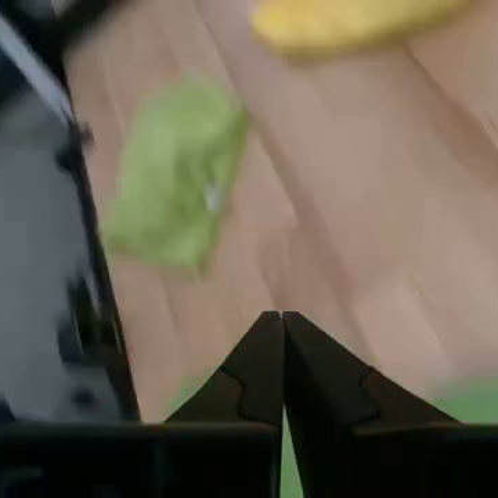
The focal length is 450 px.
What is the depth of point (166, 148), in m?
0.409
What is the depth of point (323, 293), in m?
0.329
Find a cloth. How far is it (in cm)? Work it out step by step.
Pixel: (184, 145)
Endpoints: (149, 261), (206, 82)
Size in the image = sqrt((206 - 149)^2 + (261 - 82)^2) = 188 px
Actual size ≈ 17.4 cm
Depth = focal length * actual size / size in the image = 450 * 17.4 / 188 = 41.6 cm
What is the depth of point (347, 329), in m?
0.312
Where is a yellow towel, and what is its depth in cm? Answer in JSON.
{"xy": [307, 26], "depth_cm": 38.7}
